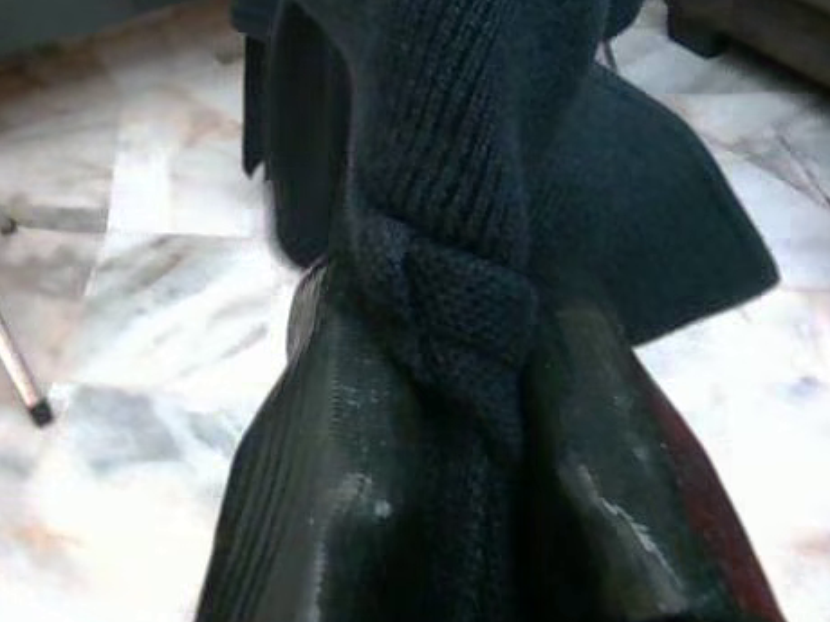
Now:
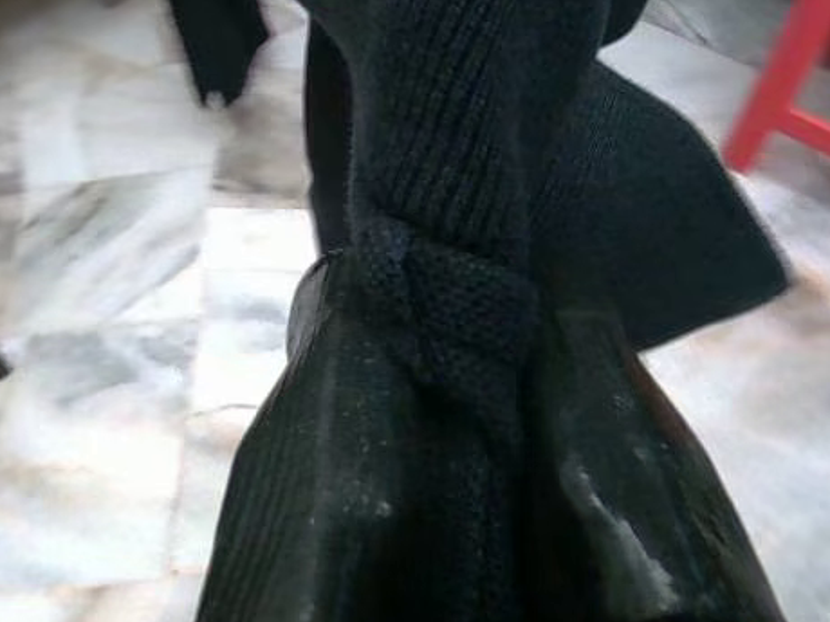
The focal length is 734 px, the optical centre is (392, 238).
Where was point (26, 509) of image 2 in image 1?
[36, 579]
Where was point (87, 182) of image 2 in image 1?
[169, 235]
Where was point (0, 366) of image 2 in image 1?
[45, 412]
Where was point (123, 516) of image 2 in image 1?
[135, 612]
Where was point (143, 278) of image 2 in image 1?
[206, 348]
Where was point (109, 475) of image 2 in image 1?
[129, 560]
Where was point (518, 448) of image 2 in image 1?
on the gripper
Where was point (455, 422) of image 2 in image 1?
on the gripper
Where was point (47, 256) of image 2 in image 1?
[115, 305]
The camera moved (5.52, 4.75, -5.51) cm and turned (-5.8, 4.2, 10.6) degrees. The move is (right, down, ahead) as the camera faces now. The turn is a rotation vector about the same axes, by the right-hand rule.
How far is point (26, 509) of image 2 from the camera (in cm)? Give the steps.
Match in image 1: (36, 579)
Lens distortion: small
Corrected for the turn = (36, 579) rotated by (5.8, -4.2, -10.6) degrees = (48, 566)
Shift in y = 566 - 509 = 57 px
Pixels from centre = 566 - 238 = 328 px
Depth = (focal length * move down - pixels from centre * move ahead) / shift = (734 * 4.75 - 328 * (-5.51)) / 57 = (3486.5 - (-1807.28)) / 57 = 5293.78 / 57 = 92.9 cm
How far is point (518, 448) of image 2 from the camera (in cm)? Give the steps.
Match in image 1: it moves with the camera, so can't triangulate
Estimated depth ≈ 6.3 cm
